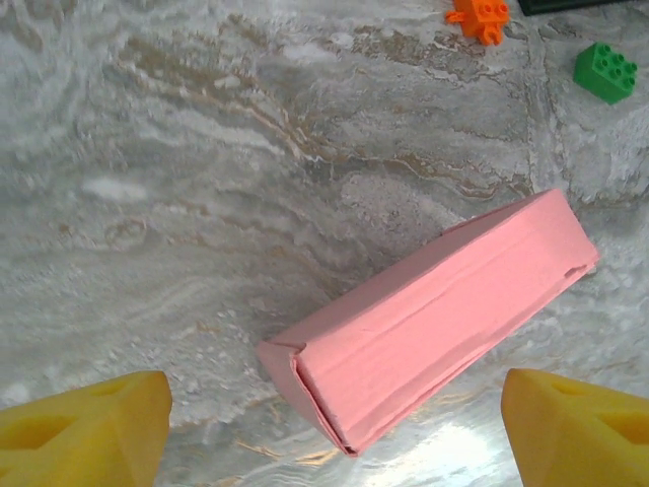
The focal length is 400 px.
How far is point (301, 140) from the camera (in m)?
0.266
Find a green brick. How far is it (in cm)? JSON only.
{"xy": [606, 71], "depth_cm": 34.6}
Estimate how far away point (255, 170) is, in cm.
25.2
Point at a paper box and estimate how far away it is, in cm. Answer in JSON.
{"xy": [436, 320], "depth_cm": 15.7}
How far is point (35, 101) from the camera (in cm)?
22.0
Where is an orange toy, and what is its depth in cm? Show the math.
Position in the image: (479, 14)
Edges: (447, 22), (507, 22)
Apparent size = 507 - 447 = 60 px
Physical size ≈ 4.7 cm
Depth = focal length * physical size / apparent size = 400 * 4.7 / 60 = 31.3 cm
